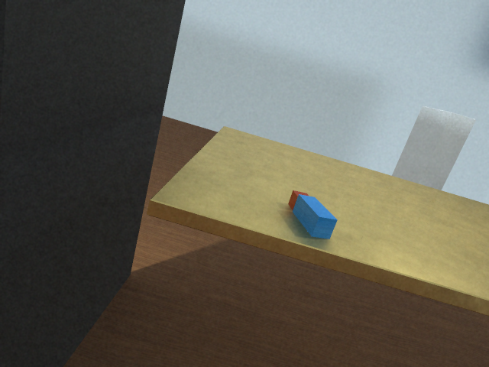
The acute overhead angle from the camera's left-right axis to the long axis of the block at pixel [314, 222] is 77 degrees.
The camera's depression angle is 18 degrees.
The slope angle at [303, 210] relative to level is 90 degrees.
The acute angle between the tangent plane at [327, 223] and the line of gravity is 0 degrees.
